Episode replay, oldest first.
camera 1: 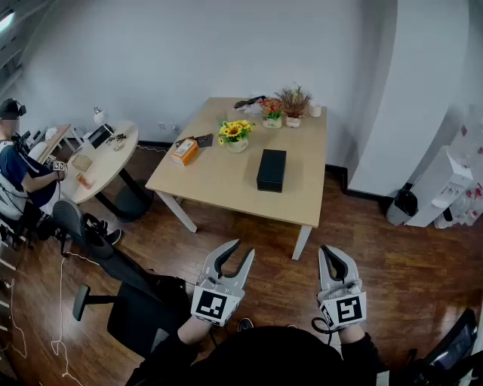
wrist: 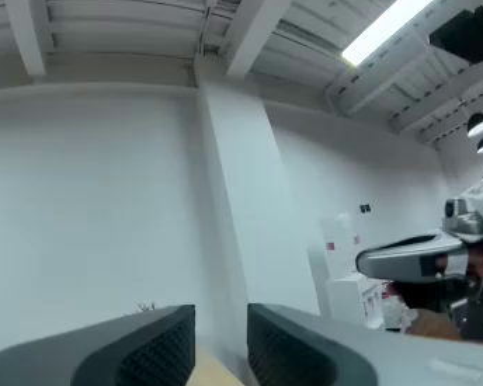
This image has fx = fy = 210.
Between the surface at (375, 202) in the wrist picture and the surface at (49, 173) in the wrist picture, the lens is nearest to the surface at (49, 173) in the wrist picture.
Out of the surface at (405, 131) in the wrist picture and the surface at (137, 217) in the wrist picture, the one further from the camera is the surface at (405, 131) in the wrist picture.
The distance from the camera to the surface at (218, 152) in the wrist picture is 4.8 ft.
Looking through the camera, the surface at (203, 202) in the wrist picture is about 4.9 ft away.
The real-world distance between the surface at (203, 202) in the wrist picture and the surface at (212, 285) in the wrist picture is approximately 1.9 ft.
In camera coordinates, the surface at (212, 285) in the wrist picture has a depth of 4.3 ft.
